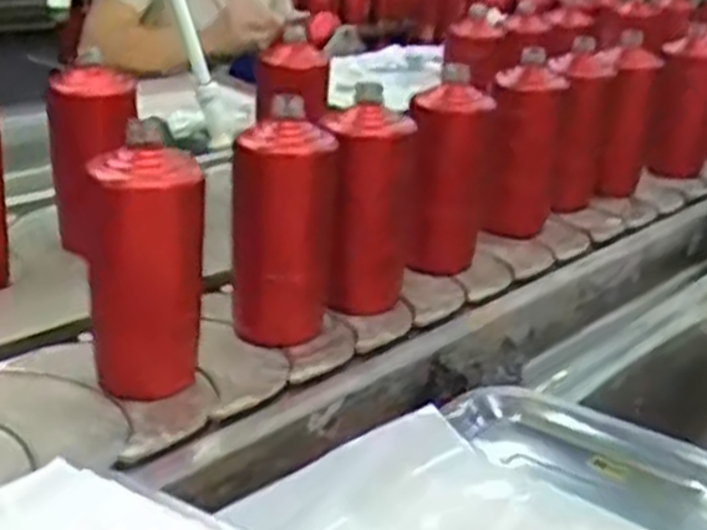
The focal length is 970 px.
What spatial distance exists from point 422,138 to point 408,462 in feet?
1.04

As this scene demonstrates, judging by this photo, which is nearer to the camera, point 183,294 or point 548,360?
point 183,294

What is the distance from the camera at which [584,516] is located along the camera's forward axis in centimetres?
62.8

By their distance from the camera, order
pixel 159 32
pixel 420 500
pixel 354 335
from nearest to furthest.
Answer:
pixel 420 500 → pixel 354 335 → pixel 159 32

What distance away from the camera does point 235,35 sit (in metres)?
1.58

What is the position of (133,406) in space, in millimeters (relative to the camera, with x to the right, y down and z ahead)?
(-156, 101, 687)

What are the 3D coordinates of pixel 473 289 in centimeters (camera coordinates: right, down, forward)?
(11.2, 2.3, 90.8)

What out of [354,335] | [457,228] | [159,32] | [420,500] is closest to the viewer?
[420,500]

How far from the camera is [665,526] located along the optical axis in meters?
0.63

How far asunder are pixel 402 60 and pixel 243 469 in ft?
3.77

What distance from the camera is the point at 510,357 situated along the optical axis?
2.534 feet

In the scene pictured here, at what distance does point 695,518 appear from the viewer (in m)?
0.64

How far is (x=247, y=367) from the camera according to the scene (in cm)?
74.5

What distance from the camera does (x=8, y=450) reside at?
24.78 inches

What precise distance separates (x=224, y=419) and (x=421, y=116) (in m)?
0.33

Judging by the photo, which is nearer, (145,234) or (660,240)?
(145,234)

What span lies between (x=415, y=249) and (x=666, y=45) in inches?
22.12

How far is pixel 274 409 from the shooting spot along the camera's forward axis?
0.69 meters

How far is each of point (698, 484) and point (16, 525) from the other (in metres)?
0.43

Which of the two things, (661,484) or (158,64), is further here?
(158,64)

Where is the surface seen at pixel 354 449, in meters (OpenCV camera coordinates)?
(0.000, 0.119, 0.625)

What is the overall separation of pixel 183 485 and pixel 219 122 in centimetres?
79.9

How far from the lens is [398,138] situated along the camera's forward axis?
789 millimetres
